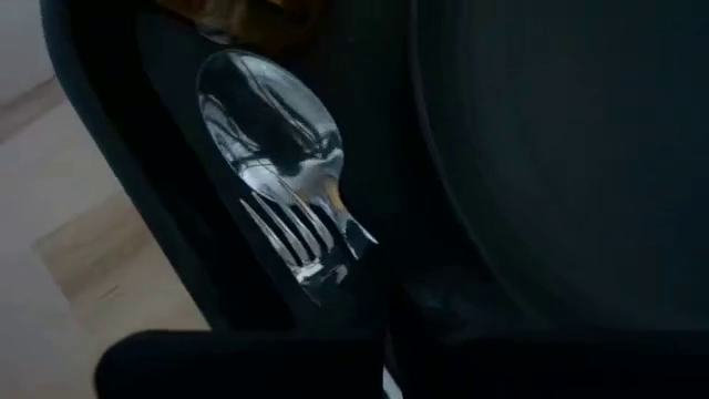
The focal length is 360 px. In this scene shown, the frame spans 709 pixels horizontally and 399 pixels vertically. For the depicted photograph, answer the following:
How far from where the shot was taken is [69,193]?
0.453ft

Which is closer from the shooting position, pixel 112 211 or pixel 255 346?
pixel 255 346

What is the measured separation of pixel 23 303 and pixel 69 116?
77mm

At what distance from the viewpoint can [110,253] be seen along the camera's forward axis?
0.140m

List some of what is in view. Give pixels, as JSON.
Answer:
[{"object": "fork", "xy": [296, 235]}, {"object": "spoon", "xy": [268, 110]}]

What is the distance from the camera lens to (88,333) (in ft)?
0.470

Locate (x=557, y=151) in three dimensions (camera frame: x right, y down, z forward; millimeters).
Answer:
(77, -20, 138)

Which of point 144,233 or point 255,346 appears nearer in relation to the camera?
point 255,346

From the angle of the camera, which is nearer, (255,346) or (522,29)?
(255,346)

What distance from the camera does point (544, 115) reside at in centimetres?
13.8

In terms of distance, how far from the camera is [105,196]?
5.43 inches

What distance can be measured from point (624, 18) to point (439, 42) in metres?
0.073

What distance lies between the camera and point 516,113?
138mm

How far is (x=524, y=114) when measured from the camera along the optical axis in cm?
13.8

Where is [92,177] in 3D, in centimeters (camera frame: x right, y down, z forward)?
(-10.2, -1.0, 13.7)

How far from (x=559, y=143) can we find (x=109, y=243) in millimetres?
180

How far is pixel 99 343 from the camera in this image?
0.144m

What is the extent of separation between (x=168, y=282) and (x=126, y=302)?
1.9 cm
